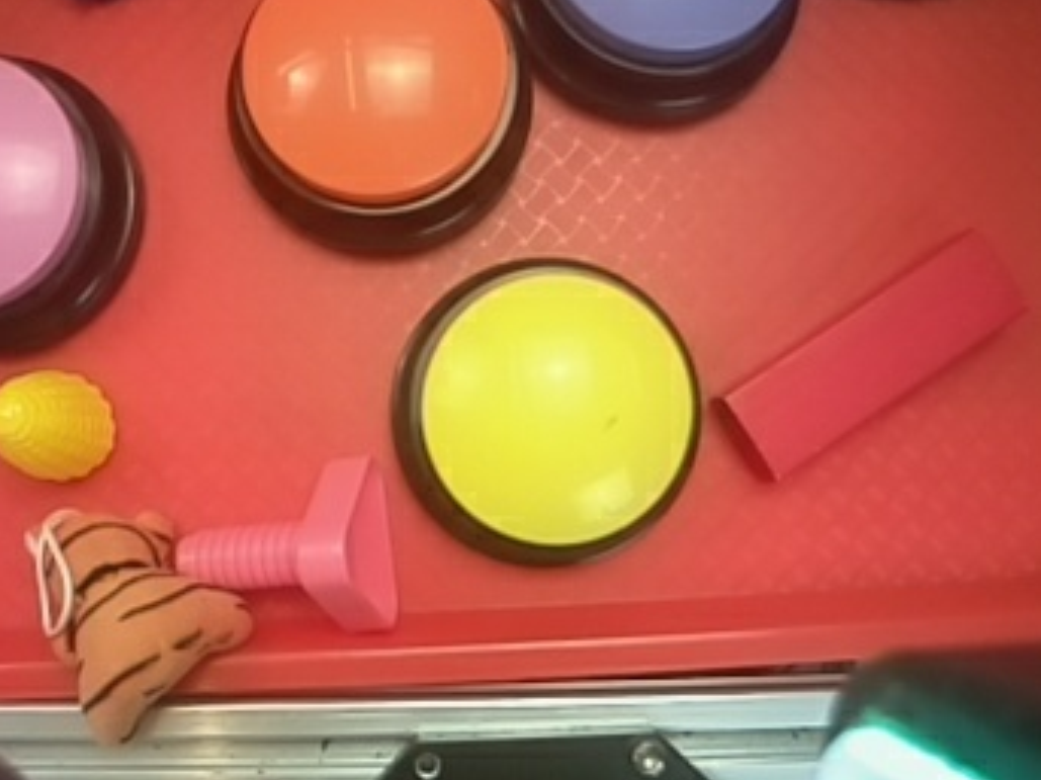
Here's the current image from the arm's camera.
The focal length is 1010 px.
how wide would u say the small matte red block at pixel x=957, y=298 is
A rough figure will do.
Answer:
3 centimetres
